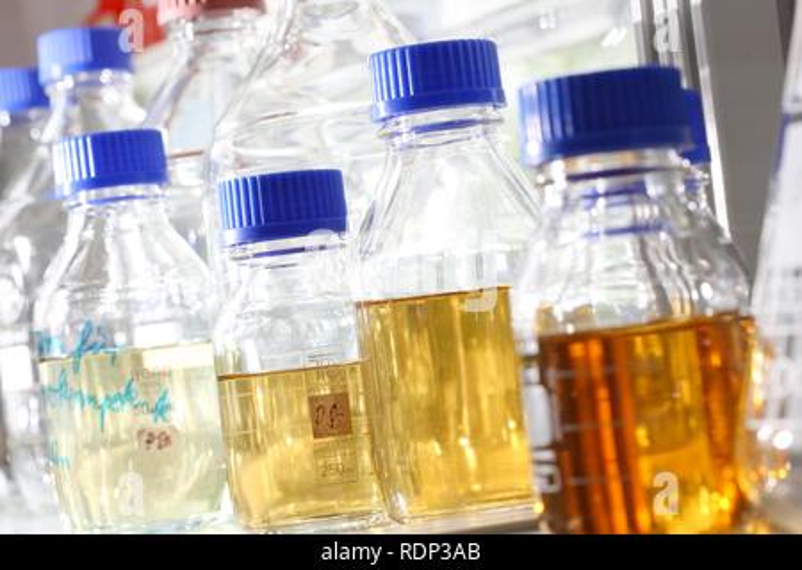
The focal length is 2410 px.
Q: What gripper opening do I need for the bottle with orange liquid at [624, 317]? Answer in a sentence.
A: That'd be about 7.4 centimeters.
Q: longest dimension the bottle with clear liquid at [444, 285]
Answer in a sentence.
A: I'd guess 18.2 centimeters.
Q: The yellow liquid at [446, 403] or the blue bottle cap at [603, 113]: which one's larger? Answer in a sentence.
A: I think the yellow liquid.
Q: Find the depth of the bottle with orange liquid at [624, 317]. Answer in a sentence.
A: That's 82.3 centimeters.
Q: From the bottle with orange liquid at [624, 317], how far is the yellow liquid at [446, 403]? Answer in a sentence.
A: That's roughly 11.6 centimeters.
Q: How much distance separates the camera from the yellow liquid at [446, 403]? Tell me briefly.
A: Around 91.7 centimeters.
